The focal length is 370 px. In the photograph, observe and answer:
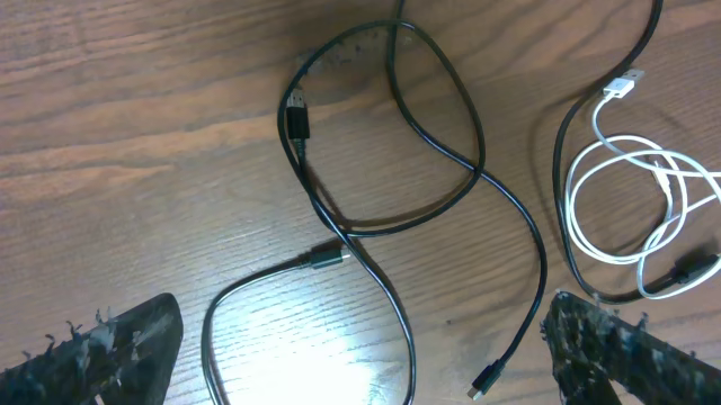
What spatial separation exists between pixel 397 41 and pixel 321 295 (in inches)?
7.30

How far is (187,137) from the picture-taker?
0.243 meters

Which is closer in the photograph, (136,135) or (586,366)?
(586,366)

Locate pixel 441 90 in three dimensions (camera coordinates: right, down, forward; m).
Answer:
(0.059, -0.078, 0.258)

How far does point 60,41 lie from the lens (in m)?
0.231

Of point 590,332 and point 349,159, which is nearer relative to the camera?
point 590,332

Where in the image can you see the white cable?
(667, 179)

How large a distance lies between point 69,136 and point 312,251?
6.89 inches

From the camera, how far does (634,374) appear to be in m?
0.064

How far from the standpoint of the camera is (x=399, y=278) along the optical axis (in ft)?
0.860

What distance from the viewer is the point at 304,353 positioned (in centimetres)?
25.8

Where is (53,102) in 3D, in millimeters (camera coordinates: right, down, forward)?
(-195, -63, 233)

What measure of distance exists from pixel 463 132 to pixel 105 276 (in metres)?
0.264

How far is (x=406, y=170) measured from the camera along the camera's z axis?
0.850ft

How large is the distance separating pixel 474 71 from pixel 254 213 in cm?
18.5

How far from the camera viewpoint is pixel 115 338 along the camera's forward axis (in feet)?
0.241

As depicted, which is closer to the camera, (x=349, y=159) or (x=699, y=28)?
(x=349, y=159)

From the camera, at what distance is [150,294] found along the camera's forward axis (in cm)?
24.5
